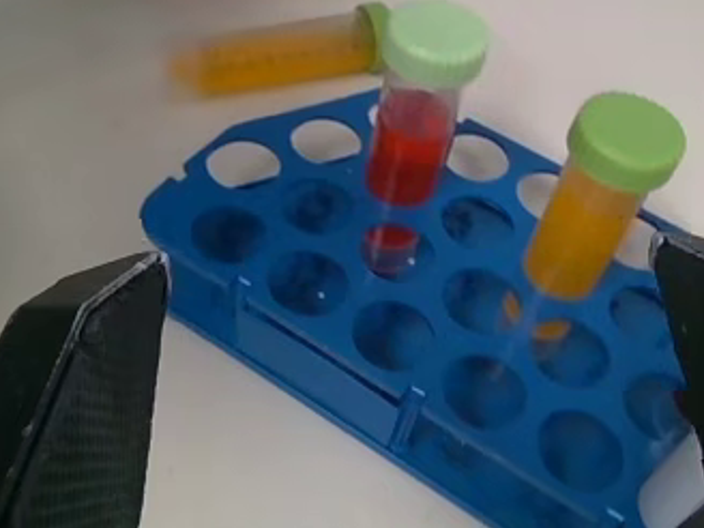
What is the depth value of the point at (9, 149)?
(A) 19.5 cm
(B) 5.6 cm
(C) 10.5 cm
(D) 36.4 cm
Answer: D
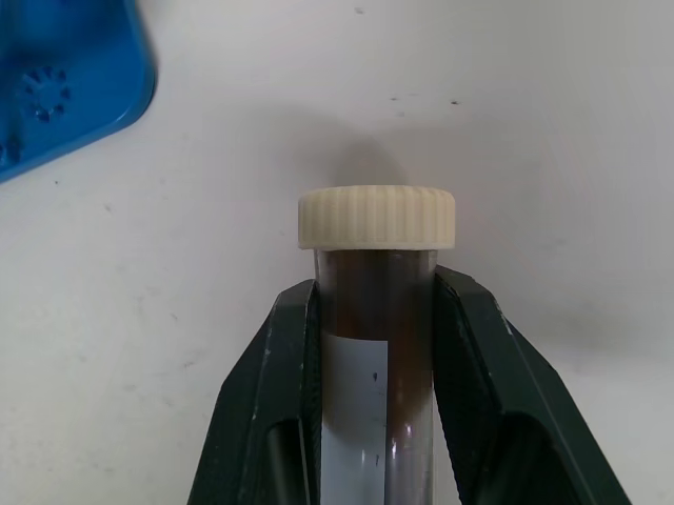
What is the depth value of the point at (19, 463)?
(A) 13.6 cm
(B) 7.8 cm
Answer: A
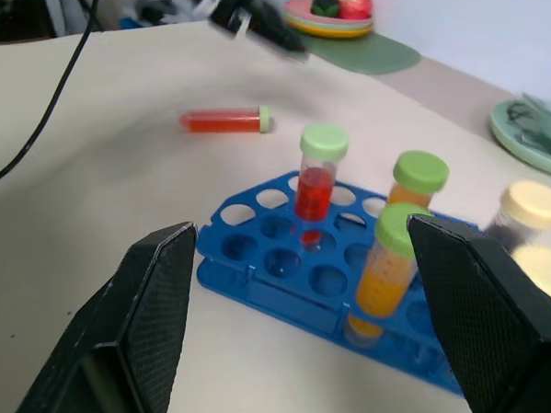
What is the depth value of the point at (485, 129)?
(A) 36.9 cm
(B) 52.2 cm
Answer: B
